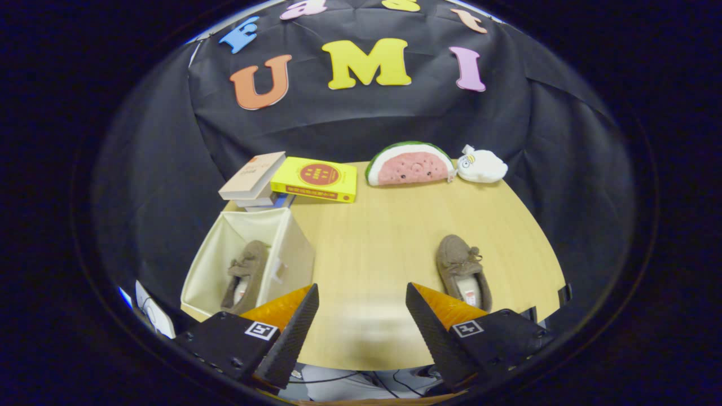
* **the wooden table at [378, 237] to the cream fabric storage box at [285, 256] straight line (mm):** 246
* **the yellow book at [316, 179]-the wooden table at [378, 237] closer to camera:** wooden table
* **dist the watermelon plush at [410, 164] to the yellow book at [316, 179] (mm):** 304
* **farther from camera (the watermelon plush at [410, 164] vs pixel [303, 277]):** watermelon plush at [410, 164]
* **depth reading for the cream fabric storage box at [285, 256] (mm):** 268
* **farther object (pixel [253, 294] | the white plush toy at [481, 166]):** white plush toy at [481, 166]
* **camera-nearest of pixel [285, 242] and pixel [239, 219]:** pixel [285, 242]
